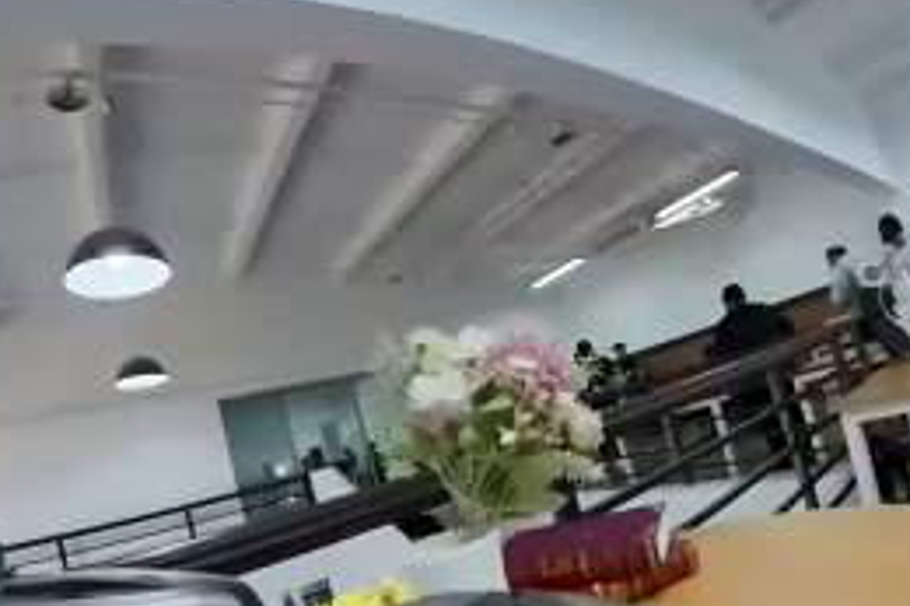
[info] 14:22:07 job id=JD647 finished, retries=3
Does a 7 centimetres opening suffice to grasp the flowers at [488, 401] across its width?

no

What distance is the flowers at [488, 401] from the camera at in cm? Digits only.

34.9

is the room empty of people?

no, there are several people in the background.

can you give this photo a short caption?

tilted view of a bouquet in a busy indoor space

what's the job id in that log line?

the job id is JD647.

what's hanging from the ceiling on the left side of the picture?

dome-shaped pendant lamps

